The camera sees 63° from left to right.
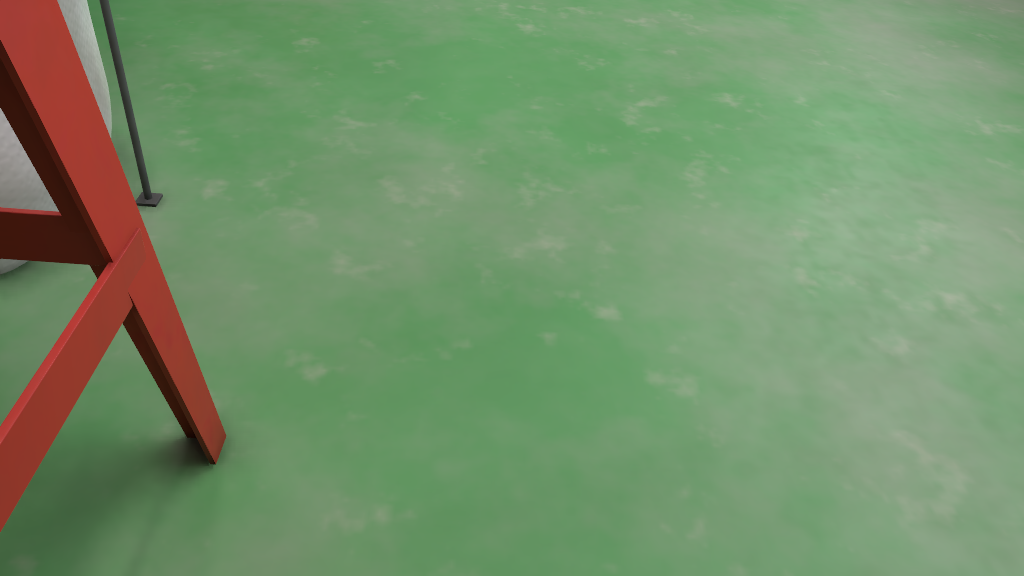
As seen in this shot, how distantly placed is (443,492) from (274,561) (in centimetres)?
12.5

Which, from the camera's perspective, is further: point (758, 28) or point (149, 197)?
point (758, 28)

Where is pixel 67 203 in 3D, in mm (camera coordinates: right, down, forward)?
(-255, -48, 484)

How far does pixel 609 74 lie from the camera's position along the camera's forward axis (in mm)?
1249

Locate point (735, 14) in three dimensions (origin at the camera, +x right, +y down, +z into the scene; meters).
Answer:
(0.402, -0.492, 1.517)

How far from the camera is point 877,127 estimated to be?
118.1 centimetres

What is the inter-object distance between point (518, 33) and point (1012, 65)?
33.12 inches

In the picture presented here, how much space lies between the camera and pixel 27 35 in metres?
0.381

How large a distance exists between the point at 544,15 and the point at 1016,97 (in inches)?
29.84

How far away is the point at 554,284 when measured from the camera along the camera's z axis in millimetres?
823

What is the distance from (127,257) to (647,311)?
478mm

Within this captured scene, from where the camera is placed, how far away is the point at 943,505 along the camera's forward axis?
642 millimetres

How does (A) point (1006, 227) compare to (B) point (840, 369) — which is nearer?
(B) point (840, 369)

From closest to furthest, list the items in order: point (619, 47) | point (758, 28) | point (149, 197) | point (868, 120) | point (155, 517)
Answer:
point (155, 517) < point (149, 197) < point (868, 120) < point (619, 47) < point (758, 28)

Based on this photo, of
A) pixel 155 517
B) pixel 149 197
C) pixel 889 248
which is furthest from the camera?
pixel 889 248

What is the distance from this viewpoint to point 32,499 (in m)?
0.577

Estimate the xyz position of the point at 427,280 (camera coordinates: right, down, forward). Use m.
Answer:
(-0.081, -0.007, 0.811)

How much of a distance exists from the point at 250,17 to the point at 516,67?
428 mm

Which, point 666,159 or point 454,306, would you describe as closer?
point 454,306

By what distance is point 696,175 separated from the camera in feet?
3.361

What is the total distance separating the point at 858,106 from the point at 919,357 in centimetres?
57.4

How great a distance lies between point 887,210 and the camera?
996mm

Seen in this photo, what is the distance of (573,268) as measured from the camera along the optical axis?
848mm
